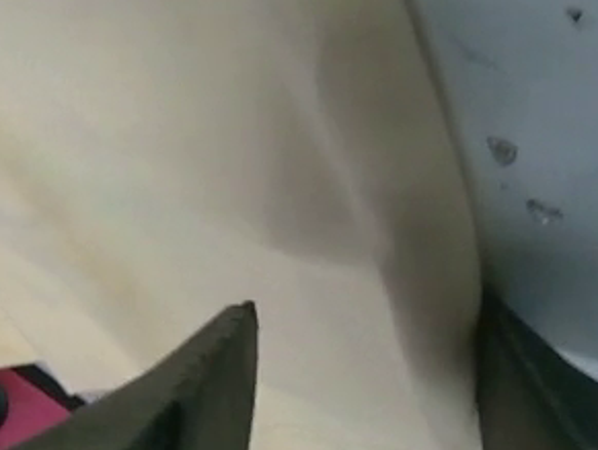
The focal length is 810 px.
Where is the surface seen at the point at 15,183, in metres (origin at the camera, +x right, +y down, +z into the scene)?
(-0.073, -0.011, 0.216)

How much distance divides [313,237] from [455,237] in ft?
0.098

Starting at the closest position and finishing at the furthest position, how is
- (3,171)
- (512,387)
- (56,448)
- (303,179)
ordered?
(56,448) → (512,387) → (303,179) → (3,171)

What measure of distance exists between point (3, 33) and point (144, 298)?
86 mm

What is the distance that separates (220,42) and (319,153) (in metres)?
0.023

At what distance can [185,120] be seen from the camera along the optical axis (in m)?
0.147

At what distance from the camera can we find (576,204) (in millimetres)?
112

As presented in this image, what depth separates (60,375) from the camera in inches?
12.47

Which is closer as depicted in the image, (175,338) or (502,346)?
(502,346)

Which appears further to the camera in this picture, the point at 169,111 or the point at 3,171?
the point at 3,171

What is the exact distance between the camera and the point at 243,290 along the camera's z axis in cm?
18.5

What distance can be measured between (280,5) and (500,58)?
0.031 m

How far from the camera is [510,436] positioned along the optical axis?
0.358ft

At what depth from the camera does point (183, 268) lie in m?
0.196

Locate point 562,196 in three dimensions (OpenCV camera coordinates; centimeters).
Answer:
(3.8, -0.4, 11.3)

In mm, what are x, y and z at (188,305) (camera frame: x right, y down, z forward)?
(-28, 21, 211)

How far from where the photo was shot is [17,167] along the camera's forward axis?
8.21 inches

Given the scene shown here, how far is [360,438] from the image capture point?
21.0 centimetres

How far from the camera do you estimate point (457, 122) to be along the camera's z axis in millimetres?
114

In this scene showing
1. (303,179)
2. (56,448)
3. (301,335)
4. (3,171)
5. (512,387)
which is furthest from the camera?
(3,171)

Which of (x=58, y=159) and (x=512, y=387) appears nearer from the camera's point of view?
(x=512, y=387)

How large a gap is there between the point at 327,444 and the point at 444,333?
93 millimetres

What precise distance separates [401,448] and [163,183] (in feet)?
0.286
